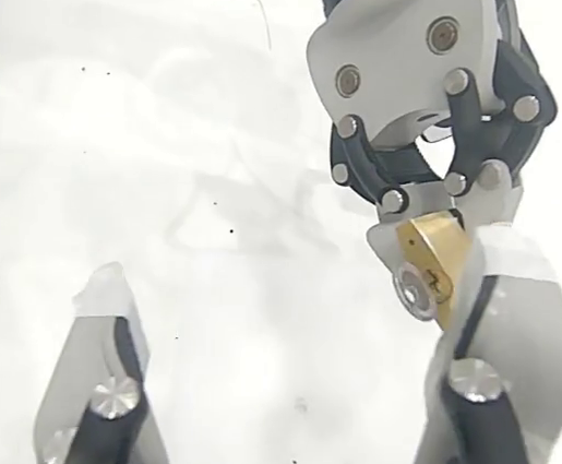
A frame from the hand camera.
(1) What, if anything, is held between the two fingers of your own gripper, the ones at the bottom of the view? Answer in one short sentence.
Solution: Nothing is held between them; they are open.
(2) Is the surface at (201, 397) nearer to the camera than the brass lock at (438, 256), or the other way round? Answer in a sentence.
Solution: I'd say the brass lock at (438, 256).
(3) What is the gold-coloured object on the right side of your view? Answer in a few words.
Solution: A brass padlock.
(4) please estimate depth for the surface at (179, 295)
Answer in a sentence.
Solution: I'd say 12.6 in.
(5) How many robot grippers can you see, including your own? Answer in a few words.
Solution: Two grippers.
